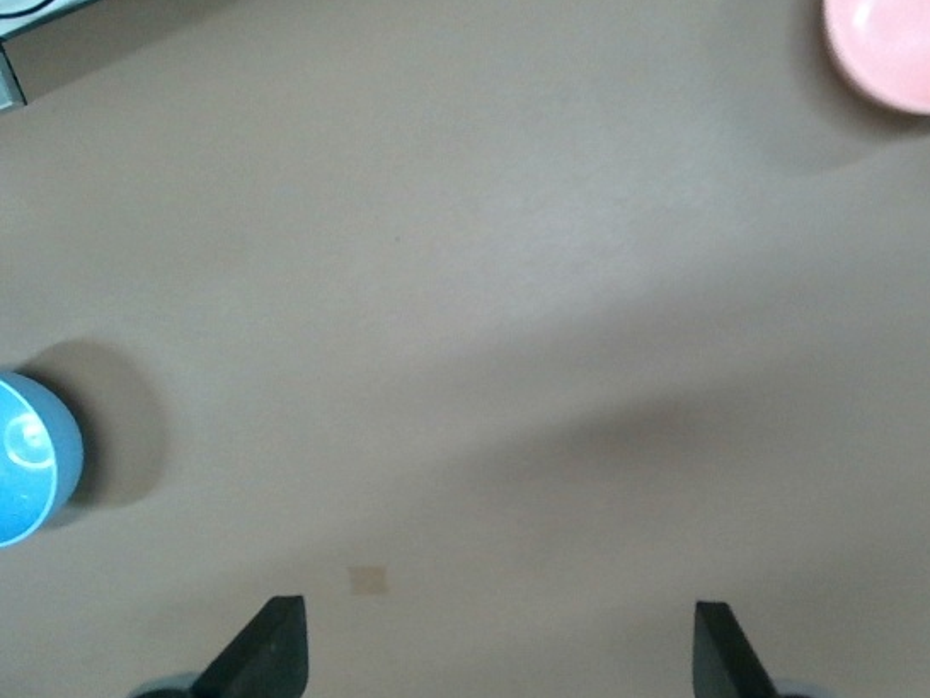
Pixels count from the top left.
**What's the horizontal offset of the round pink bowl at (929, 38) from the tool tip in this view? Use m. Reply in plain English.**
Something like 0.246 m right.

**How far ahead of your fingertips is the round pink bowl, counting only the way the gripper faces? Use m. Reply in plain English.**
The round pink bowl is 0.264 m ahead.

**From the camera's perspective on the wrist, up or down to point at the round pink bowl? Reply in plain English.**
Up, in the camera frame.

